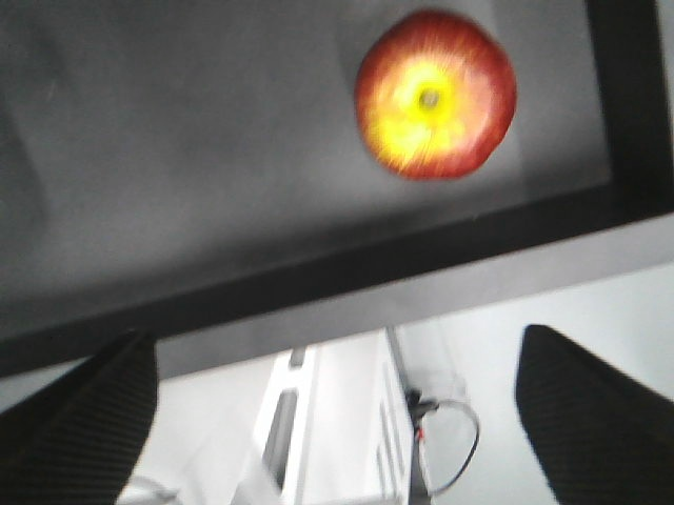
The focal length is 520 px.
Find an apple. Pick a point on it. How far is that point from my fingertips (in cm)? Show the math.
Where the fingertips would meet: at (338, 365), depth: about 12.0 cm
Apple: at (436, 94), depth: about 21.1 cm
Forward = object depth - fingertip depth = 21.1 - 12.0 = 9.1 cm
Right of the fingertips: about 3.9 cm
Down from the fingertips: about -8.7 cm
Distance = sqrt(forward^2 + right^2 + down^2) = sqrt(9.1^2 + 3.9^2 + (-8.7)^2) = 13.2 cm
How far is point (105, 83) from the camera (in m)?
0.286
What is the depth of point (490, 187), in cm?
29.7
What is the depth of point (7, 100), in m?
0.294
